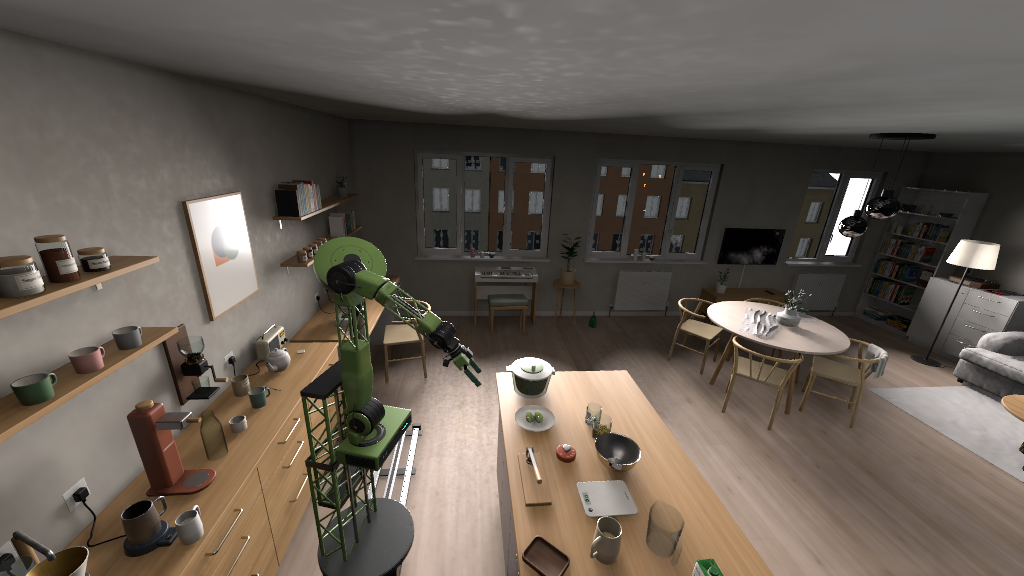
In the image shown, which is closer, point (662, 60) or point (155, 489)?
point (662, 60)

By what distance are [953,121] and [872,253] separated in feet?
15.858

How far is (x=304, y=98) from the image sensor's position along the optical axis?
2683 millimetres

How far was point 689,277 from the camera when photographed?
18.869 ft

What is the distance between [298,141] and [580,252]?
3.617 meters

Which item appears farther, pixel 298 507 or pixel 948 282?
pixel 948 282

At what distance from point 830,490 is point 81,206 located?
460.8cm

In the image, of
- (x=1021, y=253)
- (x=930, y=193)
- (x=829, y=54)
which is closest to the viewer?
(x=829, y=54)

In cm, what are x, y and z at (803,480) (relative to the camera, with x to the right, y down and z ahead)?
(223.9, 147.8, 293.9)

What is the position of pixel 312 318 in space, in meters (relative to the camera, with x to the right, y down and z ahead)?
(-1.828, 0.279, 3.506)

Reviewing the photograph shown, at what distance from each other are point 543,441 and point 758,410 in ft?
9.596

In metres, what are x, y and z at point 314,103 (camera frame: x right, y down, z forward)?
(-1.545, -1.443, 2.994)

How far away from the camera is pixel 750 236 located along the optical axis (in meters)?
5.565

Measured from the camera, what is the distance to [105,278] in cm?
134.2

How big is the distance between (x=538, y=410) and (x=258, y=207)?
231.3 centimetres

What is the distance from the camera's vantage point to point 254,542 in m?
1.775

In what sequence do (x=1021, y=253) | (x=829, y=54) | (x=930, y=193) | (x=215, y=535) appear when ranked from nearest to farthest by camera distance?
(x=829, y=54) < (x=215, y=535) < (x=1021, y=253) < (x=930, y=193)

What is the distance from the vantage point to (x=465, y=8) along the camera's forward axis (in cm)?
82.4

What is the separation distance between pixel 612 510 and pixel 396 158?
14.675ft

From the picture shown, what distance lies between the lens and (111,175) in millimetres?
1545

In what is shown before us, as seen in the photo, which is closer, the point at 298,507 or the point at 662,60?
the point at 662,60

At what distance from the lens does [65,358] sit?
1374mm

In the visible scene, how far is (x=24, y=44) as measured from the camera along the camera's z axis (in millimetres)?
1239
